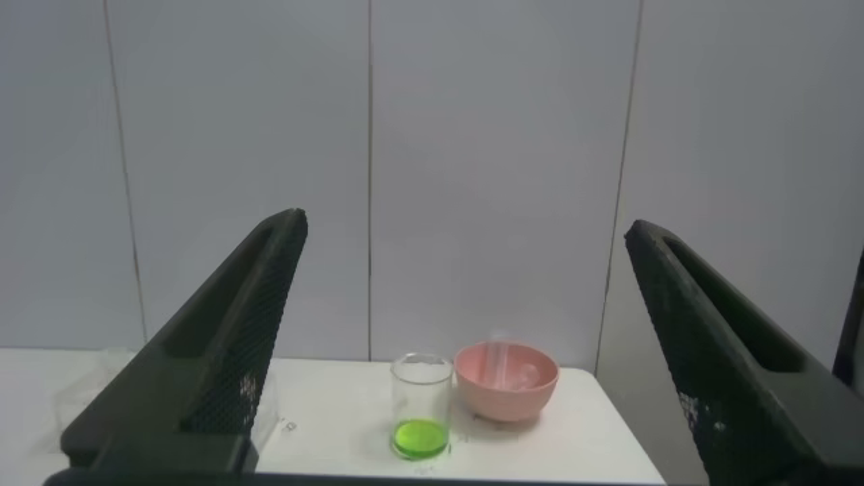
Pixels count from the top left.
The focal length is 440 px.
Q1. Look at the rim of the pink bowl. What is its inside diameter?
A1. 14.0 cm

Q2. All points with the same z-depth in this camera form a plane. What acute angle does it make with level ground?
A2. 77°

